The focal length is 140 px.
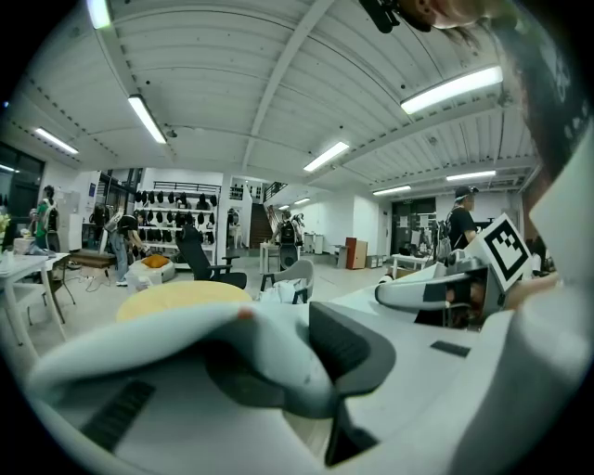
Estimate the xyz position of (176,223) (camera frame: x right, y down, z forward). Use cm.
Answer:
(-261.9, -27.5, 247.1)

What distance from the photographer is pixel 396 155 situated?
2.469 metres

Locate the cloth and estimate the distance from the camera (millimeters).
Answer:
[285,291], 1098 millimeters

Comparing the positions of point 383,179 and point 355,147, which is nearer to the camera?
point 355,147

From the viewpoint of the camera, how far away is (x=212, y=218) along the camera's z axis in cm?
280.9

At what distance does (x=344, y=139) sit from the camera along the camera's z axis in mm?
2292

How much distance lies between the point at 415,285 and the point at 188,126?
3.025 meters

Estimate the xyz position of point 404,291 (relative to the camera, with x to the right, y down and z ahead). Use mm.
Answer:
(112, 59, 121)

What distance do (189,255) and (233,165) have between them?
121.68 inches

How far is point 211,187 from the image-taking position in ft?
22.711

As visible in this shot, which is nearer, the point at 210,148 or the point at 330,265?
the point at 210,148

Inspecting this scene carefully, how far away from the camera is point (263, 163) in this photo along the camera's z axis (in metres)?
3.489

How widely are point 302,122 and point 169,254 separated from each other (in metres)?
3.955

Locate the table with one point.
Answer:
(180, 298)

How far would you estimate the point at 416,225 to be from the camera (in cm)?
435.9

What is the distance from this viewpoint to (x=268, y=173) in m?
3.823

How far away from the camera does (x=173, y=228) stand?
2.446 metres

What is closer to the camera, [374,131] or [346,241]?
[374,131]

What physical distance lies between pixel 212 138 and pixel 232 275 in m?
2.738
